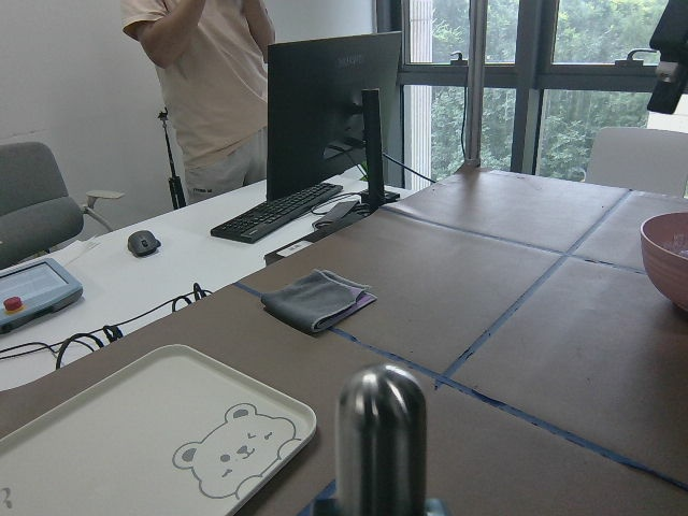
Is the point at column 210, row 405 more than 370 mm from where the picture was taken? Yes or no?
Yes.
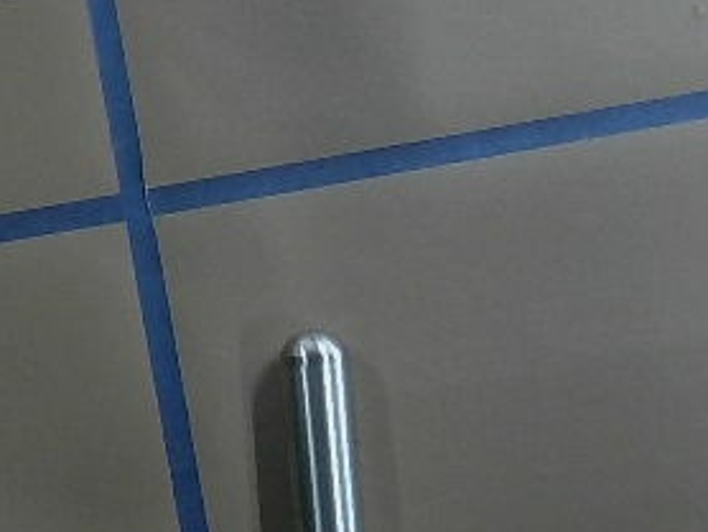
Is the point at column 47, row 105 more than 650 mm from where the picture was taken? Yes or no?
No.
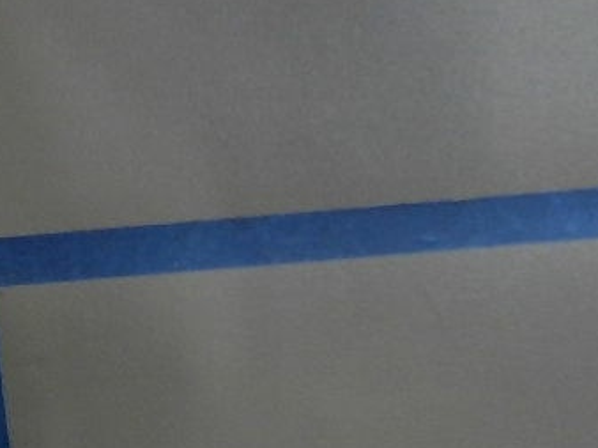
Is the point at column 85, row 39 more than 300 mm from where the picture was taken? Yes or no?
No.
